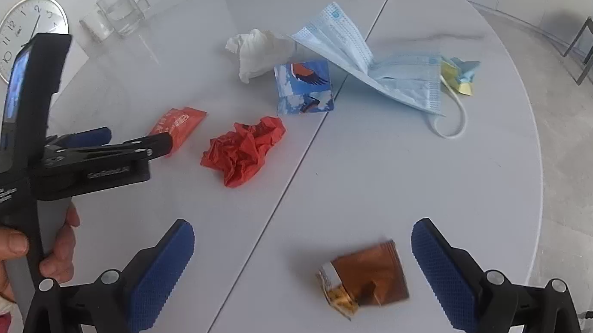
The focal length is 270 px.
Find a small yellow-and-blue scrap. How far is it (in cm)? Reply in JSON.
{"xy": [460, 76], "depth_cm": 23.9}
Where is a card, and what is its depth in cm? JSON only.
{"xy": [303, 86], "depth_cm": 24.0}
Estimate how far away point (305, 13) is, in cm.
37.4
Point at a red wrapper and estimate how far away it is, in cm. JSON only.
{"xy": [245, 151], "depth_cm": 21.7}
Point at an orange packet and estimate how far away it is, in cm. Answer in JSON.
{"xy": [180, 125], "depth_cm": 27.9}
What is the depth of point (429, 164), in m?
0.222
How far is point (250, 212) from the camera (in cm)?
23.1
